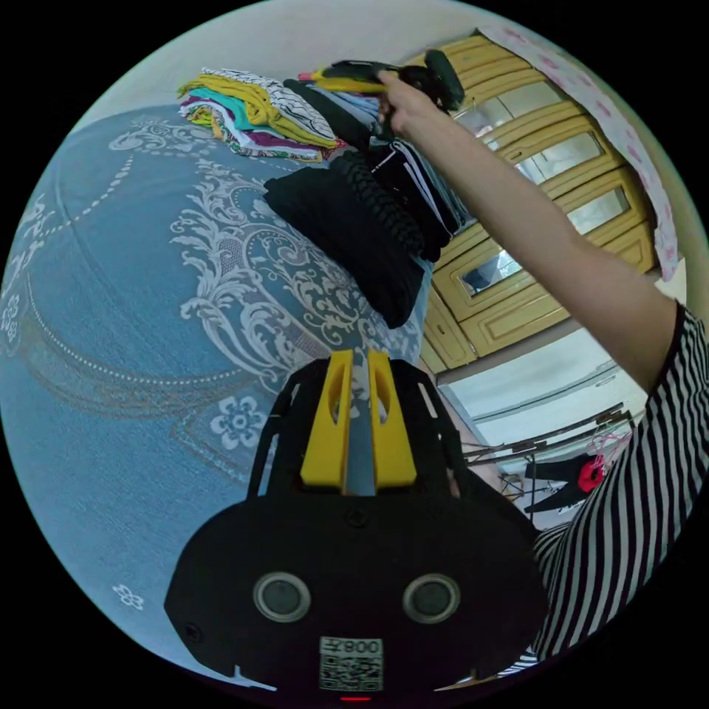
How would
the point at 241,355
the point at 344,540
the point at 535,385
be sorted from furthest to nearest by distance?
the point at 535,385 > the point at 241,355 > the point at 344,540

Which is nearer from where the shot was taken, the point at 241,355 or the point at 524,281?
the point at 241,355

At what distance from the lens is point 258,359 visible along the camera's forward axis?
23.6cm

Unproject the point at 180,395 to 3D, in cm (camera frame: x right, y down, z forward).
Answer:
(-17.8, 3.5, 16.3)

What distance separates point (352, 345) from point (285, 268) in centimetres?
17.4

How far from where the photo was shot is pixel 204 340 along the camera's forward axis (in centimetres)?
19.9

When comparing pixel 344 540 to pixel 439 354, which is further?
pixel 439 354

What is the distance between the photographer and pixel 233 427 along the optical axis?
0.615 ft

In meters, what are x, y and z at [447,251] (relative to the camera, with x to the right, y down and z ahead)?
(0.558, -0.671, 1.107)

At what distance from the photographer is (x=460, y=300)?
4.163 ft

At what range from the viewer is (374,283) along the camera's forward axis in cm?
41.5

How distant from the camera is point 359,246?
0.403m

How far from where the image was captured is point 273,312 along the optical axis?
27.3 cm

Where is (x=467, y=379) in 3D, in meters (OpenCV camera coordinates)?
(0.890, 0.154, 1.546)

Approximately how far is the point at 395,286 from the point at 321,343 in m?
0.225

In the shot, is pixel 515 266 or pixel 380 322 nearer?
pixel 380 322

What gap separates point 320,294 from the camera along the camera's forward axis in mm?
347

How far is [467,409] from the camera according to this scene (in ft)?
5.872

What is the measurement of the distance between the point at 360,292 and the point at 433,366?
57.39 inches

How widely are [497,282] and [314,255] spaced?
4.060ft

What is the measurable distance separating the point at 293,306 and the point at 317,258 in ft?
0.471

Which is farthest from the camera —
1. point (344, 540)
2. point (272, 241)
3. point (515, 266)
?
point (515, 266)

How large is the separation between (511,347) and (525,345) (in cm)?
11.2
